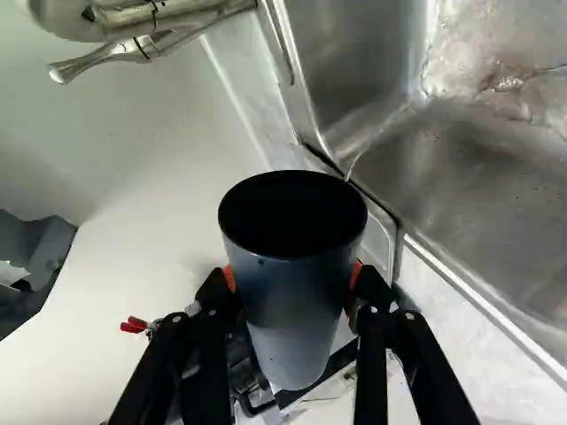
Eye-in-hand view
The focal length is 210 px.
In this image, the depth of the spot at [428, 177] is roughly 30.4 cm.
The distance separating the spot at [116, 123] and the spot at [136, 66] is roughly 10.5 cm.
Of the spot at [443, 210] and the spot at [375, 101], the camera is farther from the spot at [375, 101].
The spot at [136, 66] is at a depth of 34.0 cm.
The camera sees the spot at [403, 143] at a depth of 35.3 cm.
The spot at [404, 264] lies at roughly 35.2 cm from the camera.
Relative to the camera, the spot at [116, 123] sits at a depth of 37.4 cm.
